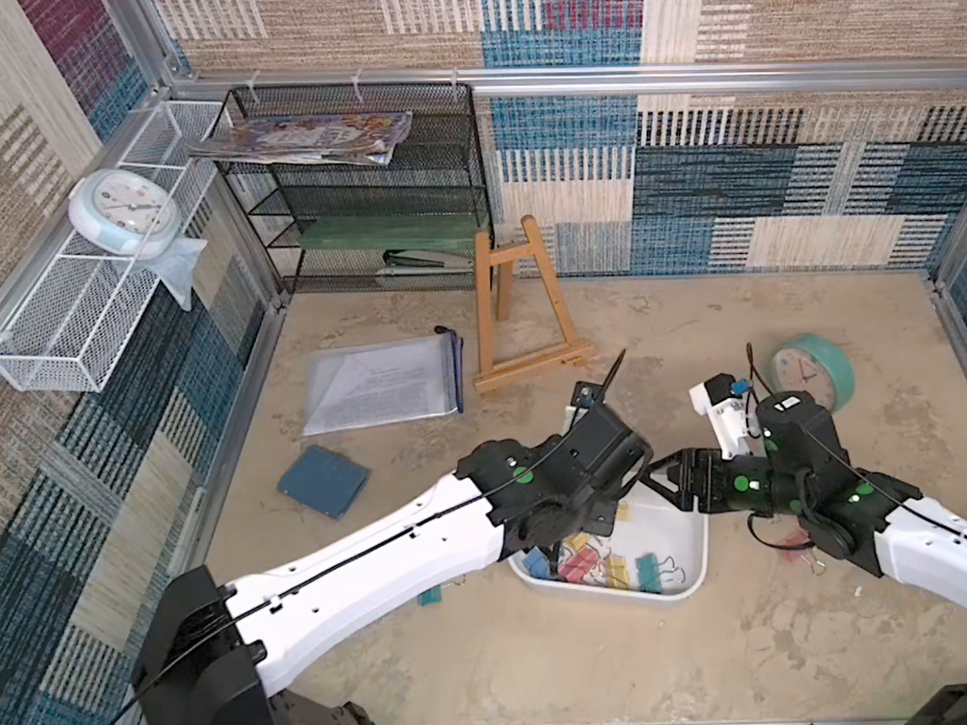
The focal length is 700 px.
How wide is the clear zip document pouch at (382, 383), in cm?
16.0
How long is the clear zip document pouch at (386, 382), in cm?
24.3
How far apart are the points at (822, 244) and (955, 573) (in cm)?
78.7
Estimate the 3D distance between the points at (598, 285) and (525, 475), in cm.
71.8
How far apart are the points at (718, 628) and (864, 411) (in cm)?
40.0
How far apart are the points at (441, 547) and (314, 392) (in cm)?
68.5
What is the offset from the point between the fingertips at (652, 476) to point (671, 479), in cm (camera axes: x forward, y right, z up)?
1.6, 2.5, -0.7
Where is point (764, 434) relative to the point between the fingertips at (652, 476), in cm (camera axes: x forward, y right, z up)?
-14.8, 9.1, 6.7
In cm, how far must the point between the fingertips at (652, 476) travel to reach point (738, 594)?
21.0
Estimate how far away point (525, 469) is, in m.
0.546
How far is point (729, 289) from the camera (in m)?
1.222
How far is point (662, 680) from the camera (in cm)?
82.6
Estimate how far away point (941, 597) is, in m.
0.558
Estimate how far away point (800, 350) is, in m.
0.981
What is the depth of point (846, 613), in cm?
86.7
